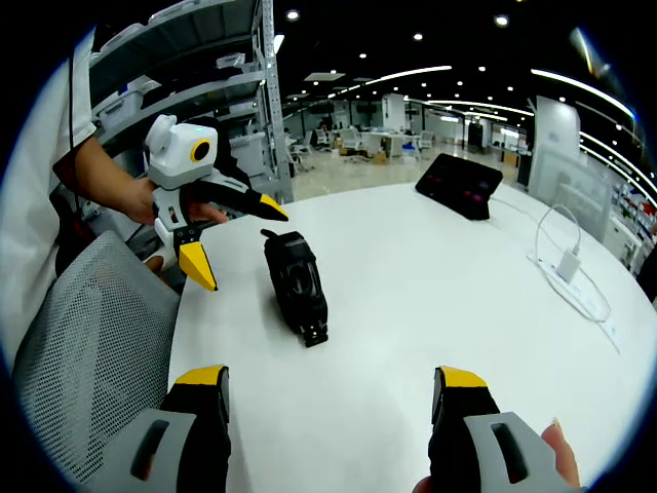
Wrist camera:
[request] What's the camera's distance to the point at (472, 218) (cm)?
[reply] 39.5 centimeters
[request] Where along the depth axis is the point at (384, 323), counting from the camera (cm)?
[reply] 22.0 centimeters
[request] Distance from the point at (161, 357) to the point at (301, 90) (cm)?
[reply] 629.1 centimeters
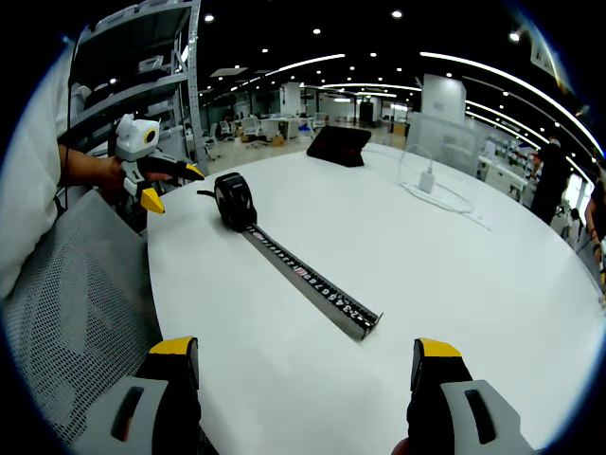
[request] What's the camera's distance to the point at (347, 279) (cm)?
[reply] 21.9 centimeters
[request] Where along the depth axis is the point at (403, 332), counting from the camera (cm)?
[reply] 16.2 centimeters
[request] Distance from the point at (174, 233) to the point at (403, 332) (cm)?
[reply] 37.0 centimeters
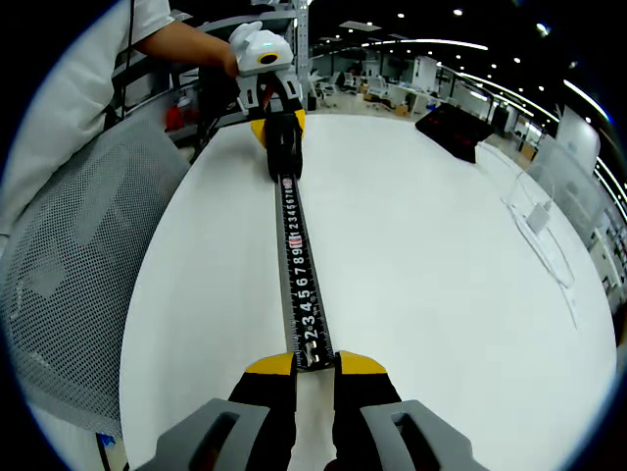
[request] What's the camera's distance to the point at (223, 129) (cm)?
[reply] 46.2 centimeters
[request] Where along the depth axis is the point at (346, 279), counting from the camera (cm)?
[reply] 16.8 centimeters
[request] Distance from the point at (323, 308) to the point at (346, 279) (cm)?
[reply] 3.9 centimeters
